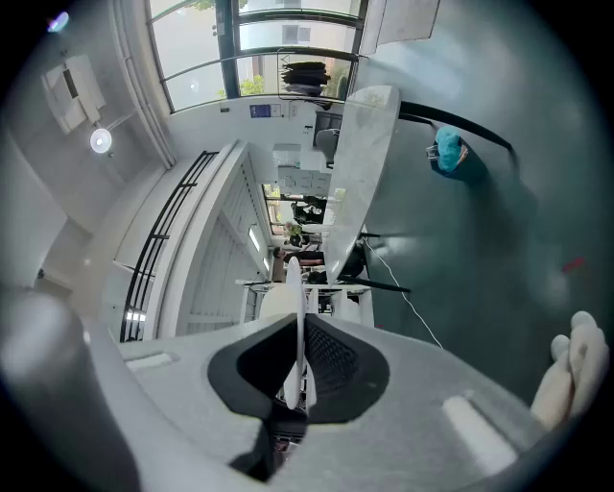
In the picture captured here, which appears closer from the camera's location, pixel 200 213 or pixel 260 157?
pixel 200 213

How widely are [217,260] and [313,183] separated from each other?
9.951ft

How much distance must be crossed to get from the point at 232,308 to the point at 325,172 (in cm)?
430.8

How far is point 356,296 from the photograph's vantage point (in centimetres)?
250.5

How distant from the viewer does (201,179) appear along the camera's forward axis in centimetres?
223.8

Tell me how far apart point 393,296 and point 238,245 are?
12.406 ft

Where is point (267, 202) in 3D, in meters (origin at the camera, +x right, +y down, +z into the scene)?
(-1.422, -1.603, 5.326)

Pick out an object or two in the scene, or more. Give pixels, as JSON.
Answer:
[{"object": "plate", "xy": [299, 322]}]

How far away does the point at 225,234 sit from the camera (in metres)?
3.117

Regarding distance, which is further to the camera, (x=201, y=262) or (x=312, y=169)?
(x=312, y=169)

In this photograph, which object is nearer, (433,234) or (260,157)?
(433,234)

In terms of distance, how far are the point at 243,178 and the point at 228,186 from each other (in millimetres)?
1496

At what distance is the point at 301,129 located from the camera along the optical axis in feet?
9.237

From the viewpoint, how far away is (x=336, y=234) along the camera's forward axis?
36.50 inches

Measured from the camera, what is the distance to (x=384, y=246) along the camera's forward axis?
154.2 centimetres

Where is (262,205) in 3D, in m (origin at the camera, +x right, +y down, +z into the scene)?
(-1.570, -1.459, 5.198)

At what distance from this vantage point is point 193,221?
1927 mm

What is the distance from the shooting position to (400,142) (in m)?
1.159
